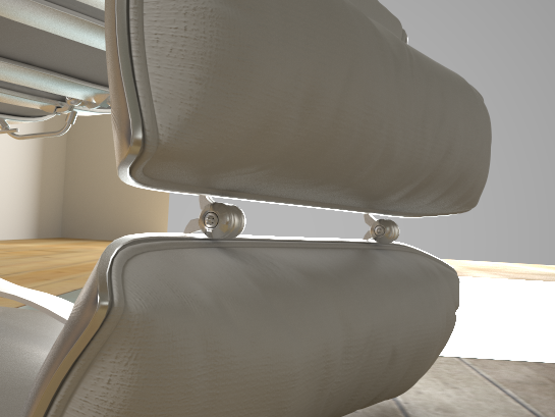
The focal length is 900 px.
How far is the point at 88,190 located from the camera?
20.4ft

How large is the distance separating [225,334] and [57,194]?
5.83 m

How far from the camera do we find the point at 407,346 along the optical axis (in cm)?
68

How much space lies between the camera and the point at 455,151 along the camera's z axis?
2.22 feet

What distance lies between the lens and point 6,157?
16.1ft

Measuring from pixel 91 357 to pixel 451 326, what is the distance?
1.59 ft

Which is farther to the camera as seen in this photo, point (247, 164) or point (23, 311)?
point (23, 311)

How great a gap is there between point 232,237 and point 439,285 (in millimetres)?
324

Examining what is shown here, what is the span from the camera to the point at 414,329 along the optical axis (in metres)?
0.69

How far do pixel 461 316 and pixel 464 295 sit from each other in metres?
0.68

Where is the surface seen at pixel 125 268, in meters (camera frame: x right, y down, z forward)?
(-0.07, 0.03, 0.40)

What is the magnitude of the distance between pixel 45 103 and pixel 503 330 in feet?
3.13

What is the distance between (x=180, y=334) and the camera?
394mm

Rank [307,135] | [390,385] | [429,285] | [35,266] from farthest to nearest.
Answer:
[35,266], [429,285], [390,385], [307,135]

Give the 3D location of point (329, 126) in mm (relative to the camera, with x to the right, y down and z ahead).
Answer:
(26, -42, 460)

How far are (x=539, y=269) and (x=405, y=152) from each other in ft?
15.5

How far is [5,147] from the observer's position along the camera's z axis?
4881 millimetres

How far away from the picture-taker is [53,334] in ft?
2.37

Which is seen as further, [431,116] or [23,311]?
[23,311]

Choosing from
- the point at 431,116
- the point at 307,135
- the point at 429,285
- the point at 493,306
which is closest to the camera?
the point at 307,135

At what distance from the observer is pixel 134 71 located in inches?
14.4

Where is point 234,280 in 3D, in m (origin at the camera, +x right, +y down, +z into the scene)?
(-0.02, 0.04, 0.47)
